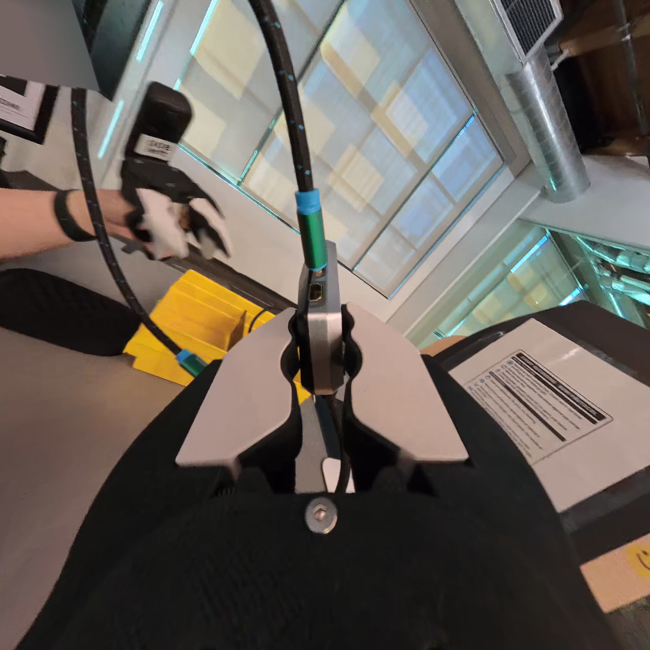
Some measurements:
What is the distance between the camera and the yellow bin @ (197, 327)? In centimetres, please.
It's 58.2 cm away.
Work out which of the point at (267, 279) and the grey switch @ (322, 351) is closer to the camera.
Pretty sure it's the grey switch @ (322, 351).
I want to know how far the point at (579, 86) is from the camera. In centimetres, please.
253.4 cm, roughly.
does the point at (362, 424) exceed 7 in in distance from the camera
No.
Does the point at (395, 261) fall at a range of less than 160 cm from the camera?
No.
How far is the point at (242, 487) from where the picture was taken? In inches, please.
The depth is 2.3 in.
